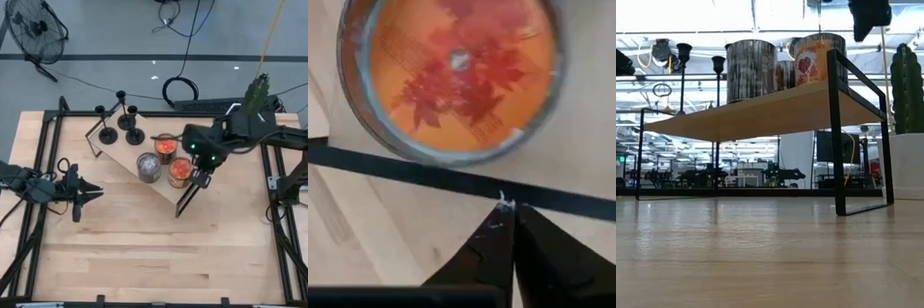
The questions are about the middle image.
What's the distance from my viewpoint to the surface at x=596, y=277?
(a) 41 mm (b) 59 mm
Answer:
b
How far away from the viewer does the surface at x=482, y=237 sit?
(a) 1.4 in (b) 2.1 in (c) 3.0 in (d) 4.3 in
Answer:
c
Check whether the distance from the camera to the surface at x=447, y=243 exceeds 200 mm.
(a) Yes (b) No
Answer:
a
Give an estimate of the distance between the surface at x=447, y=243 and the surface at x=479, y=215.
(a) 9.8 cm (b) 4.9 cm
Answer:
b
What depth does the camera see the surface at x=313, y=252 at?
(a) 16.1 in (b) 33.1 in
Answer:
a
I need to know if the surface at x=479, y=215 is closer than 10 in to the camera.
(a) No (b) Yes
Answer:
a
